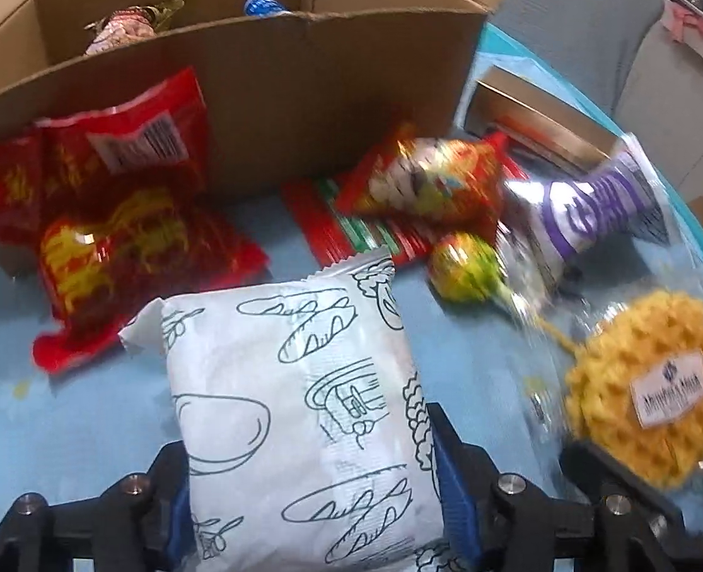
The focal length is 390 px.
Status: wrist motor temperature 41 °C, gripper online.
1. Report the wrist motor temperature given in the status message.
41 °C
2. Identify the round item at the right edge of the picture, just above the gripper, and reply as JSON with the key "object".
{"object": "yellow waffle-textured snack in a clear wrapper"}
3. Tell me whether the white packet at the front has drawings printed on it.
Yes, the white packet has black line drawings printed on it.
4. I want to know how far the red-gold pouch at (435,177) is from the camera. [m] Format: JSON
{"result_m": 0.133}
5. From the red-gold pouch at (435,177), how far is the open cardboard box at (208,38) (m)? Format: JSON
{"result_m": 0.088}
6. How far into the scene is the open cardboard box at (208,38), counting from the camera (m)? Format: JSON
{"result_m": 0.088}
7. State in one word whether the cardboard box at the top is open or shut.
Open
